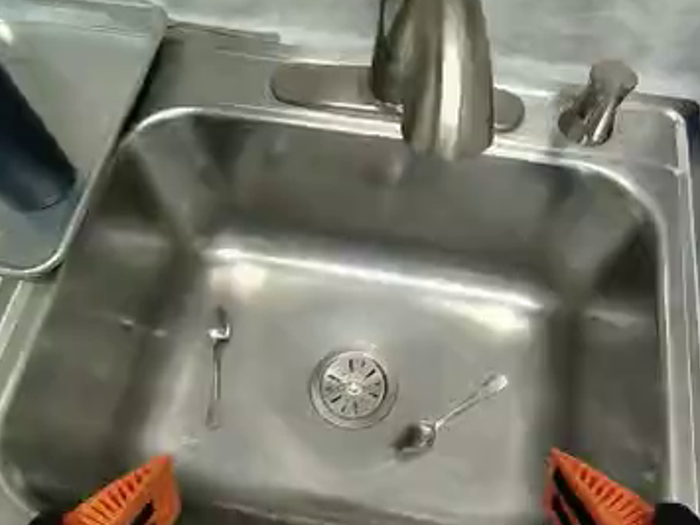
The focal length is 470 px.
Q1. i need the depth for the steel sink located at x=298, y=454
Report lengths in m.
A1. ~0.427 m

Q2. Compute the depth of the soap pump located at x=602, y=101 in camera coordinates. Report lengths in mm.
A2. ~467 mm

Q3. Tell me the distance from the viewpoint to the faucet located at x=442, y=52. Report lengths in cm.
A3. ~27.0 cm

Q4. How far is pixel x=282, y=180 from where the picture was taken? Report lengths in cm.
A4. ~58.5 cm

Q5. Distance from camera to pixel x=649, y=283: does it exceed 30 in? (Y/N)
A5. N

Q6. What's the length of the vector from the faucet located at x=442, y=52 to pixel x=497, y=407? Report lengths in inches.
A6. ~13.1 in

